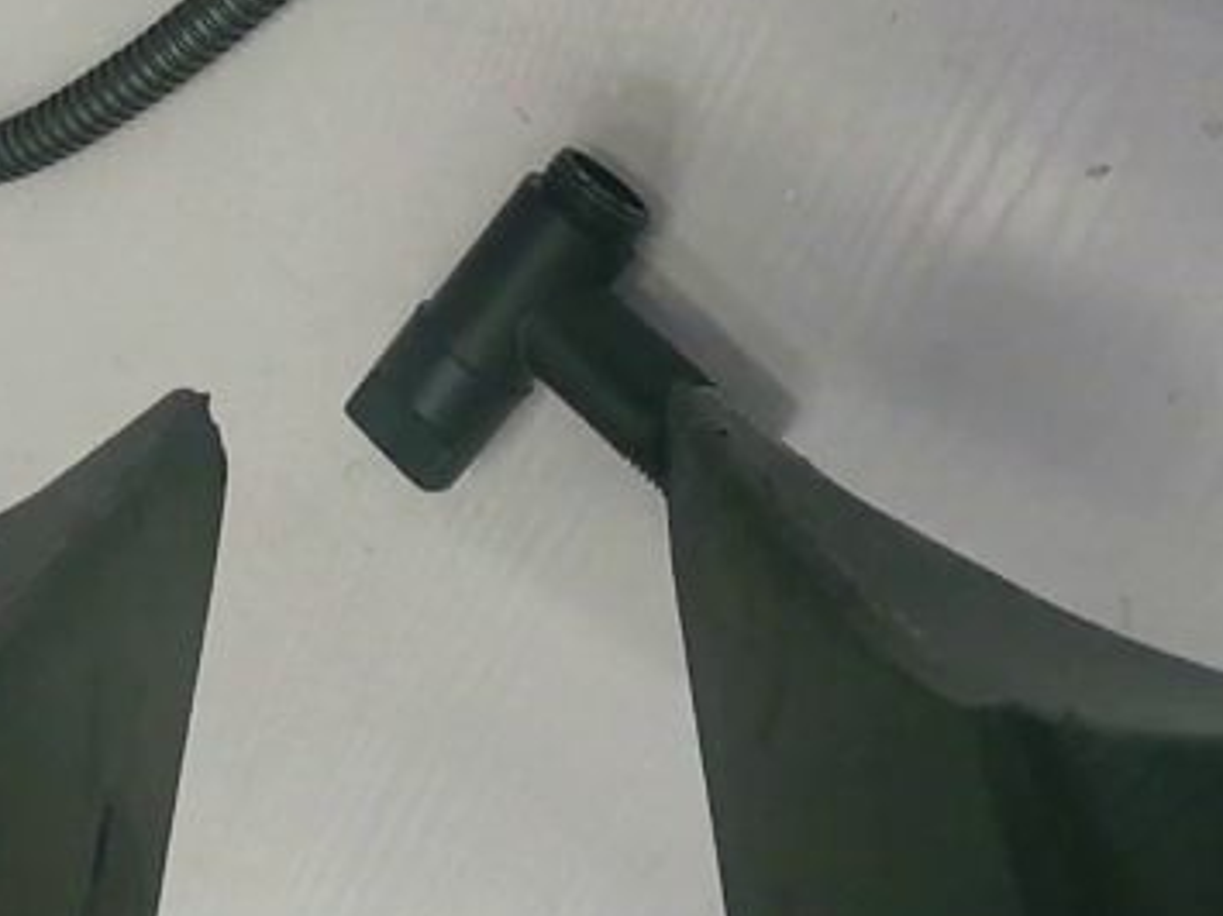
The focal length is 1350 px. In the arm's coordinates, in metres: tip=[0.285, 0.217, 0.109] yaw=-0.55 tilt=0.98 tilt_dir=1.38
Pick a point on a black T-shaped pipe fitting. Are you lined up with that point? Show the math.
Black T-shaped pipe fitting: at (525, 315)
Spot straight below the gripper: (708, 368)
Offset right in the image ~ -0.027 m
Offset up in the image ~ 0.010 m
Image right, in the arm's axes = (cos(yaw), sin(yaw)) = (cos(-0.55), sin(-0.55)) = (0.853, -0.523)
Image up, in the arm's axes = (-sin(yaw), cos(yaw)) = (0.523, 0.853)
Move = offset right * image right + offset up * image up = -0.027 * (0.853, -0.523) + 0.010 * (0.523, 0.853) = (-0.018, 0.023) m
Target = tip + move = (0.285, 0.217) + (-0.018, 0.023) = (0.267, 0.240) m
Distance to move = sqrt((-0.018)**2 + 0.023**2) = 0.029 m
Lined up (within 0.02 m)? 0.029 >= 0.02, so no
